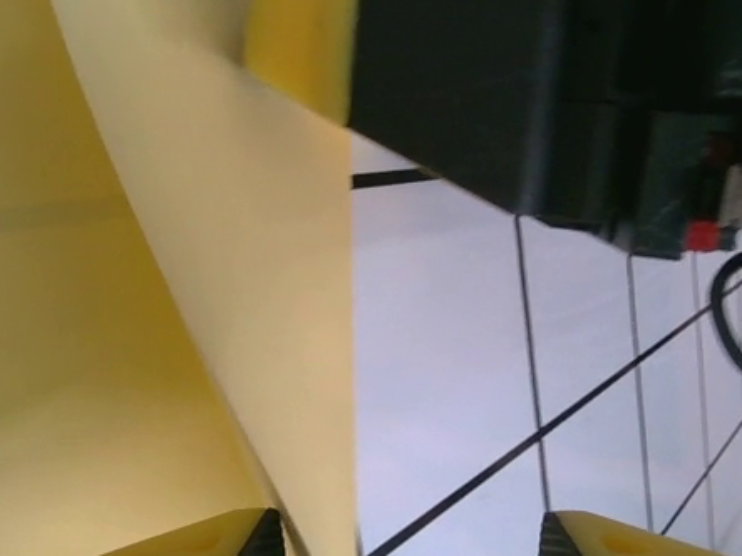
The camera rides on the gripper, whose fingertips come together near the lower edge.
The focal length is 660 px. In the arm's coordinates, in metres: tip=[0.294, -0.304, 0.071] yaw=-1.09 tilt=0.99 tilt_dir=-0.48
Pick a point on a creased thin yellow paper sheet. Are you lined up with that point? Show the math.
Creased thin yellow paper sheet: at (64, 429)
Spot straight below the gripper: (169, 476)
Error right in the image ≈ -0.021 m
Error up in the image ≈ 0.012 m
Image right, in the arm's axes = (cos(yaw), sin(yaw)) = (cos(-1.09), sin(-1.09)) = (0.462, -0.887)
Image up, in the arm's axes = (-sin(yaw), cos(yaw)) = (0.887, 0.462)
Move = error right × image right + error up × image up = -0.021 × (0.462, -0.887) + 0.012 × (0.887, 0.462) = (0.001, 0.024) m
Target = tip + move = (0.294, -0.304) + (0.001, 0.024) = (0.295, -0.280) m
Distance to move = √(0.001² + 0.024²) = 0.024 m
Lined up (within 0.02 m)? 0.024 ≥ 0.02, so no
